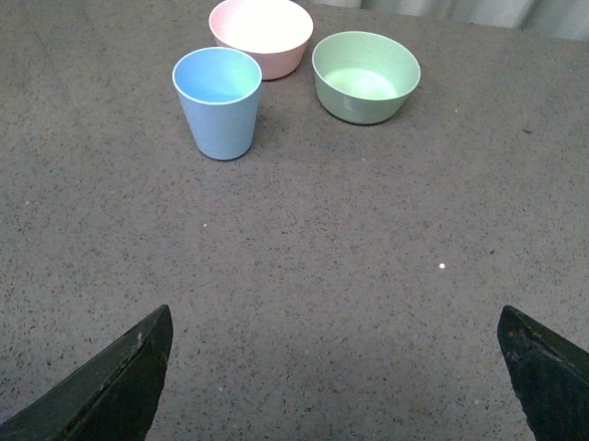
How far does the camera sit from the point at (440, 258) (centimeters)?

35.4 cm.

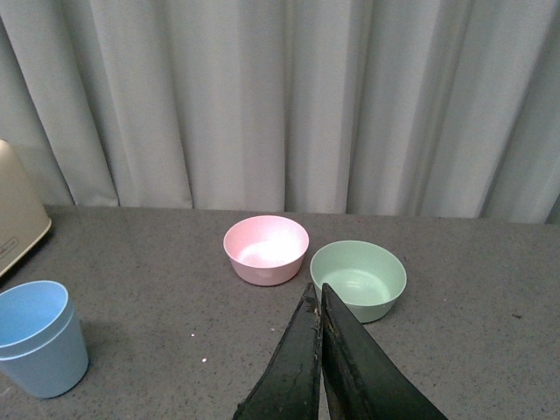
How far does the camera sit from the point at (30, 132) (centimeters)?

57.3 cm.

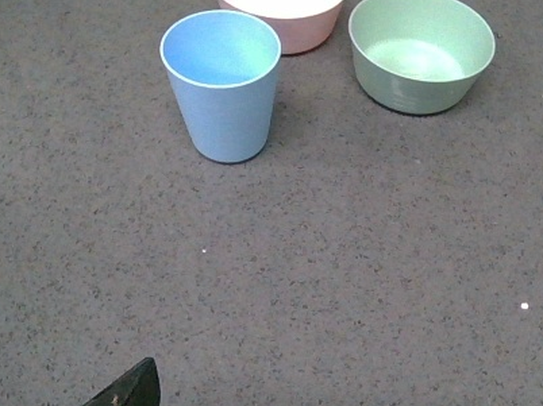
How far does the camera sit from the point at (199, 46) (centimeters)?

38.8 cm.

